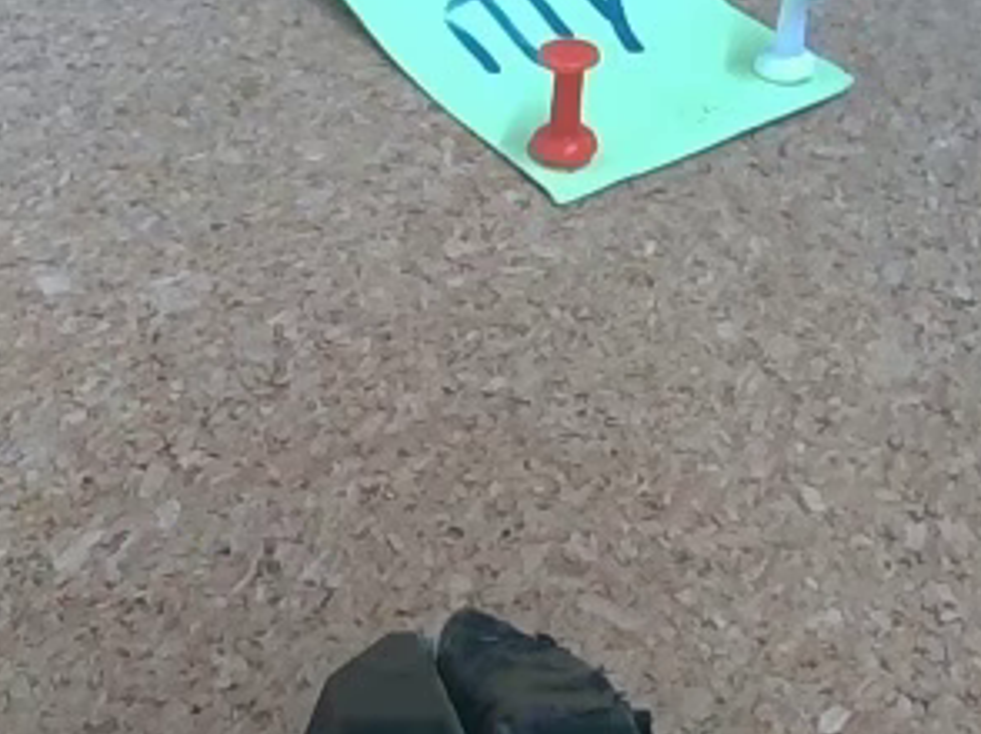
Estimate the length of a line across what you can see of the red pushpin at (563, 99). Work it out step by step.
Physical span ≈ 1.4 cm
Edge pixels: (561, 168), (566, 38)
Span in the image = √((566 − 561)² + (168 − 38)²) = 130 px
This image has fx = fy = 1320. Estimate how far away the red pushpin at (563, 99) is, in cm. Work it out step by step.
Distance = focal length × physical span ÷ span in the image = 1320 × 1.4 ÷ 130 = 14.2 cm
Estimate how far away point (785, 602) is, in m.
0.12
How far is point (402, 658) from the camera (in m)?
0.10
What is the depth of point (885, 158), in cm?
15.9
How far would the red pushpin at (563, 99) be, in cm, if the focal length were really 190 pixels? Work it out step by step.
Distance = focal length × physical span ÷ span in the image = 190 × 1.4 ÷ 130 = 2.0 cm
